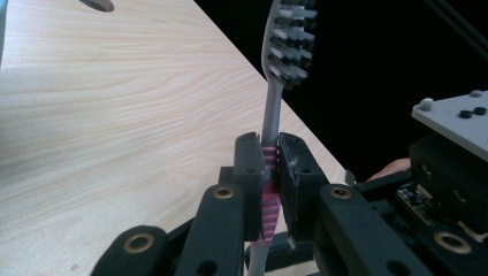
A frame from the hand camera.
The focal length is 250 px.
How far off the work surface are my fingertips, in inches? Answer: 5.0
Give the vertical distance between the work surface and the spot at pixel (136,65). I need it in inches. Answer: 0.0
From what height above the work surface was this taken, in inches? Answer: 7.5
